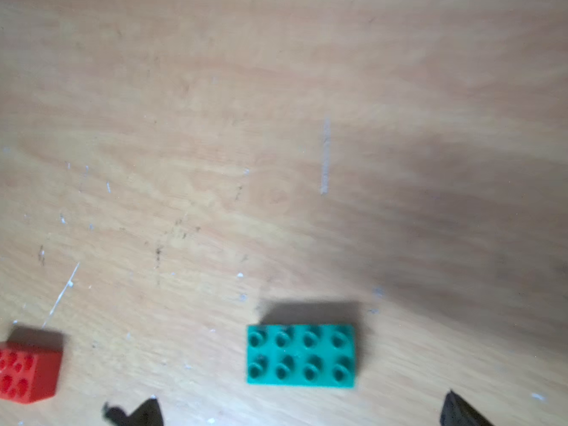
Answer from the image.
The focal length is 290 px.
> What is the true length of the teal brick, not its size in pixels?
0.063 m
> Let me know the depth of the teal brick.
0.160 m
